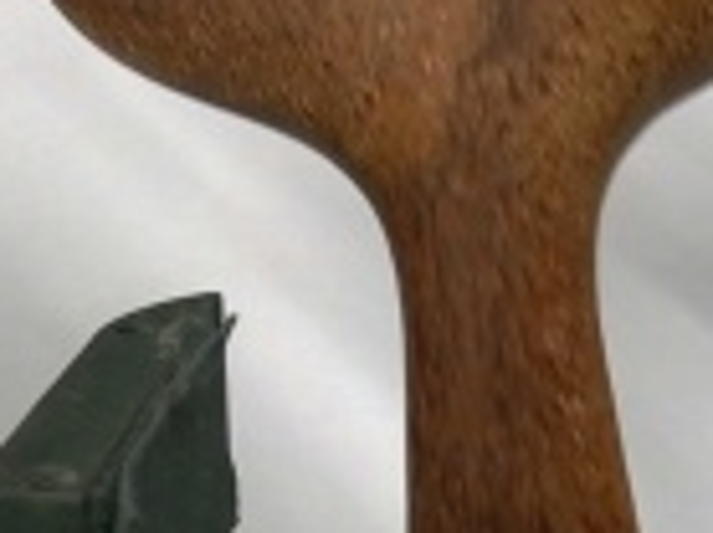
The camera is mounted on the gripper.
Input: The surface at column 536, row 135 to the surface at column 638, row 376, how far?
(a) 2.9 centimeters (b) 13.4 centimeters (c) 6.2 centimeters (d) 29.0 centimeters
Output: (b)
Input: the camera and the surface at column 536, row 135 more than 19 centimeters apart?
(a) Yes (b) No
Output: (b)
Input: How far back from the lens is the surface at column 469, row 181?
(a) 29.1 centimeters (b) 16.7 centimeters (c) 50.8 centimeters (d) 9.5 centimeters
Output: (d)
